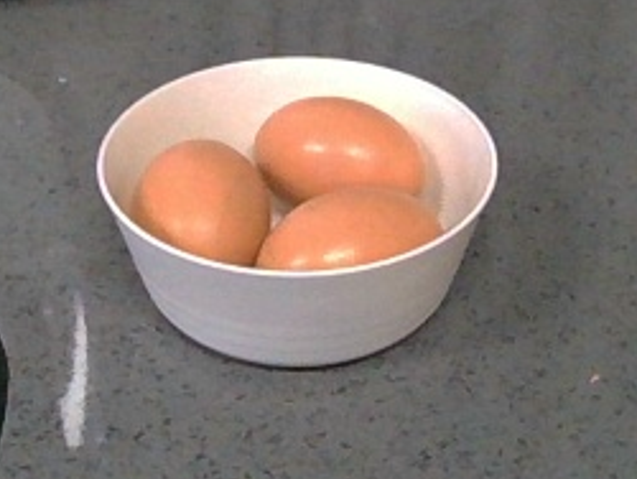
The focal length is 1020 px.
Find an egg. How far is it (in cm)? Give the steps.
Pixel: (337, 151)
Opposite edges: (255, 154), (421, 144)
Size in pixels = sqrt((421 - 255)**2 + (154 - 144)**2) = 166 px
Real size ~ 5.4 cm
Distance from the camera = focal length * real size / size in pixels = 1020 * 5.4 / 166 = 33.2 cm
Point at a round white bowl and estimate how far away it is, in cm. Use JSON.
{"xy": [301, 304], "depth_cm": 26.2}
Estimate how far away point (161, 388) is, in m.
0.28
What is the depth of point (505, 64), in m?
0.45
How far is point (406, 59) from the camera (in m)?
0.46
